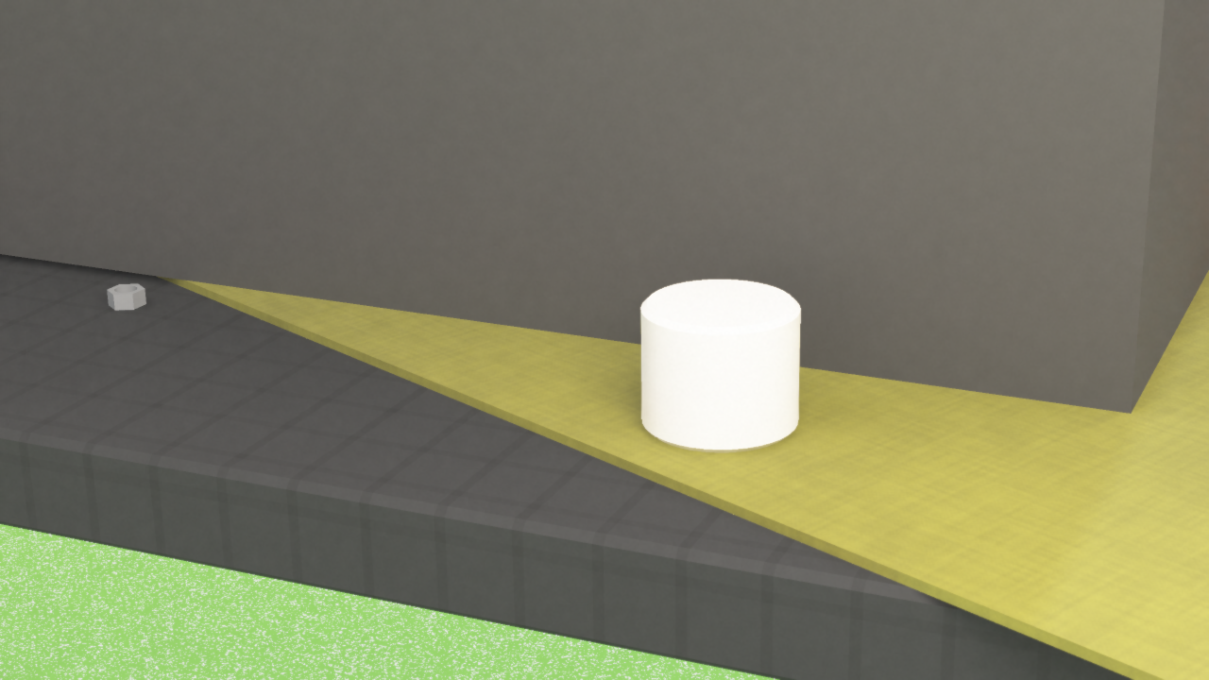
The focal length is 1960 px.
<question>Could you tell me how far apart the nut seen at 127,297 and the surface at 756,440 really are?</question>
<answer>Best guess: 0.211 meters.</answer>
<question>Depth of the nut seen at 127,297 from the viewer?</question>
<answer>Estimated at 0.573 meters.</answer>
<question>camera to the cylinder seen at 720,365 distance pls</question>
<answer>Estimated at 0.453 meters.</answer>
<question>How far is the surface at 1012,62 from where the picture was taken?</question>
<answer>Roughly 0.465 meters from the viewpoint.</answer>
